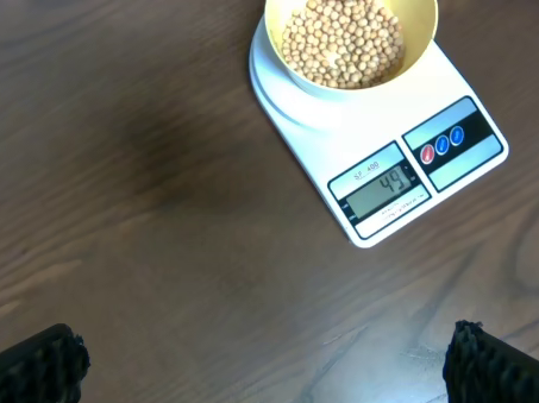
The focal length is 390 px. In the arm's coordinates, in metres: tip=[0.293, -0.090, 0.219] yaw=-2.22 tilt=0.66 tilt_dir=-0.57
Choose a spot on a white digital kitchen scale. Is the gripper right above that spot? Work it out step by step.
White digital kitchen scale: pixel (390, 149)
Spot straight below the gripper: (282, 311)
Error right in the image ≈ 0.087 m
Error up in the image ≈ 0.130 m
Image right, in the arm's axes = (cos(yaw), sin(yaw)) = (cos(-2.22), sin(-2.22)) = (-0.605, -0.797)
Image up, in the arm's axes = (-sin(yaw), cos(yaw)) = (0.797, -0.605)
Move = error right · image right + error up · image up = 0.087 · (-0.605, -0.797) + 0.130 · (0.797, -0.605) = (0.051, -0.148) m
Goal = tip + move = (0.293, -0.090) + (0.051, -0.148) = (0.344, -0.238) m
Length of the move = √(0.051² + (-0.148)²) = 0.157 m
Lined up (within 0.02 m)? 0.157 ≥ 0.02, so no
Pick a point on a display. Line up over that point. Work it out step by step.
Display: pixel (390, 184)
Spot straight below the gripper: (282, 311)
Error right in the image ≈ 0.087 m
Error up in the image ≈ 0.102 m
Image right, in the arm's axes = (cos(yaw), sin(yaw)) = (cos(-2.22), sin(-2.22)) = (-0.605, -0.797)
Image up, in the arm's axes = (-sin(yaw), cos(yaw)) = (0.797, -0.605)
Move = error right · image right + error up · image up = 0.087 · (-0.605, -0.797) + 0.102 · (0.797, -0.605) = (0.029, -0.131) m
Goal = tip + move = (0.293, -0.090) + (0.029, -0.131) = (0.322, -0.221) m
Length of the move = √(0.029² + (-0.131)²) = 0.134 m
Lined up already (within 0.02 m)? 0.134 ≥ 0.02, so no
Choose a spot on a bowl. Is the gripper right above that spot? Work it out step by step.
Bowl: pixel (422, 27)
Spot straight below the gripper: (282, 311)
Error right in the image ≈ 0.103 m
Error up in the image ≈ 0.205 m
Image right, in the arm's axes = (cos(yaw), sin(yaw)) = (cos(-2.22), sin(-2.22)) = (-0.605, -0.797)
Image up, in the arm's axes = (-sin(yaw), cos(yaw)) = (0.797, -0.605)
Move = error right · image right + error up · image up = 0.103 · (-0.605, -0.797) + 0.205 · (0.797, -0.605) = (0.101, -0.206) m
Goal = tip + move = (0.293, -0.090) + (0.101, -0.206) = (0.394, -0.296) m
Length of the move = √(0.101² + (-0.206)²) = 0.229 m
Lined up (within 0.02 m)? 0.229 ≥ 0.02, so no
